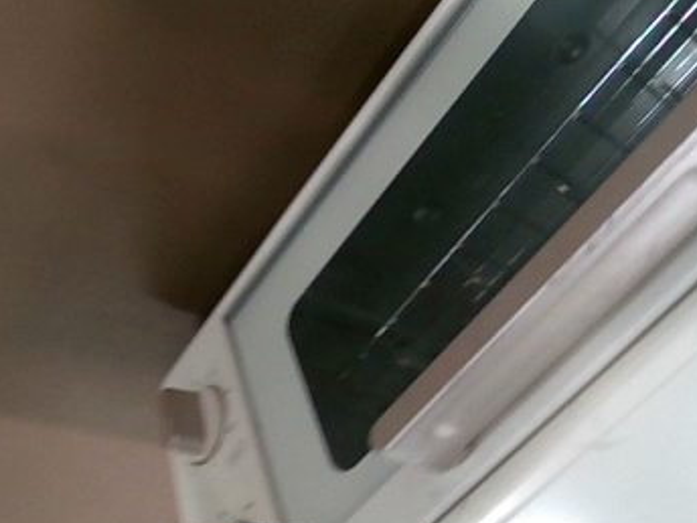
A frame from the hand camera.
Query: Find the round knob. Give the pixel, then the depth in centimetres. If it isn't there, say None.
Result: 195,418, 36 cm
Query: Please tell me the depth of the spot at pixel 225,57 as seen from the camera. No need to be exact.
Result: Approx. 34 cm
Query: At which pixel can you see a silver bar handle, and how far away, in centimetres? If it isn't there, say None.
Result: 592,266, 20 cm
